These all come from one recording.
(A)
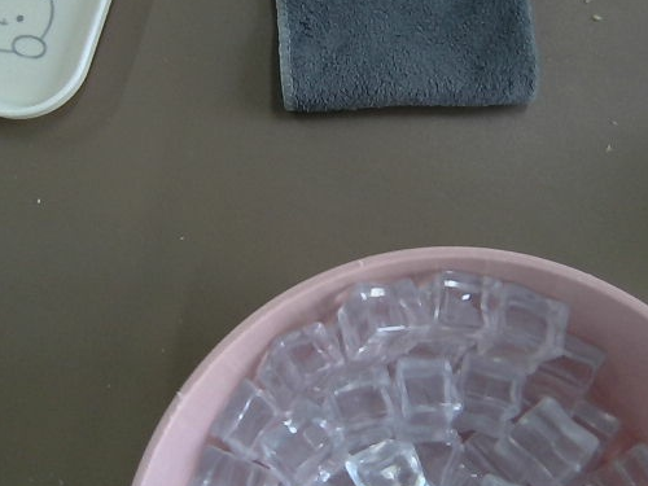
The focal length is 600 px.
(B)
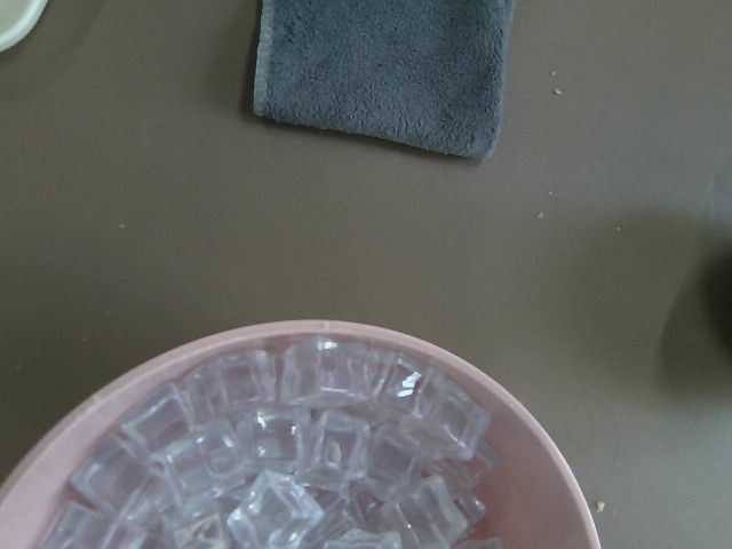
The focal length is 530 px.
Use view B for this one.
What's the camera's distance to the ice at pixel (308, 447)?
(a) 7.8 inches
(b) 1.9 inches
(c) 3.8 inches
a
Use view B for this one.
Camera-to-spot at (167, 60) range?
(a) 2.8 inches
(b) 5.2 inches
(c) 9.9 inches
c
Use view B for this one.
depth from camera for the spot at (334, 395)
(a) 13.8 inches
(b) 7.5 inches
b
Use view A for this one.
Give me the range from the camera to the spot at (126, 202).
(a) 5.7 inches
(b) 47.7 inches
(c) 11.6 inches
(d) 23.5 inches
c
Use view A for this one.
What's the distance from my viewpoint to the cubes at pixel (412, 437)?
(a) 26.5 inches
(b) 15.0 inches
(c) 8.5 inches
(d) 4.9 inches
c
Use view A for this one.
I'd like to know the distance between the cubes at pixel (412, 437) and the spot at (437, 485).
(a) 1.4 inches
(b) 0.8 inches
b
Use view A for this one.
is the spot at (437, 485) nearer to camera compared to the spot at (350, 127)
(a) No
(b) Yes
b
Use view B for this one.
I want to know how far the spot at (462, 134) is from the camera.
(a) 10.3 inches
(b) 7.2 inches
a
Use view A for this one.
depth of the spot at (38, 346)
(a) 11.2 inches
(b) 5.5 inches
a
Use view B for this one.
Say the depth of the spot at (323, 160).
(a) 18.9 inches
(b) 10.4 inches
b
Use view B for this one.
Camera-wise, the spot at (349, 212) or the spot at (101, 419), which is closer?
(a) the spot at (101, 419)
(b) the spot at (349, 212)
a
